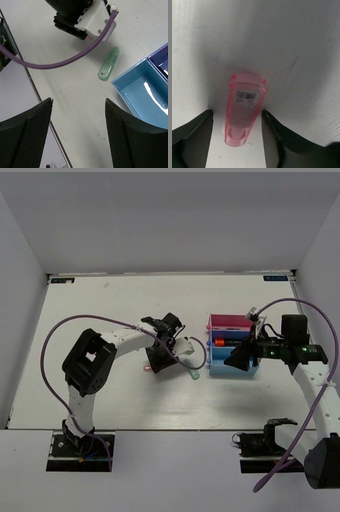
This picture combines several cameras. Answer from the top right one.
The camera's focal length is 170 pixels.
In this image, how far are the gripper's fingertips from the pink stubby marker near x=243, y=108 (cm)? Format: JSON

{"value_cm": 2.2}

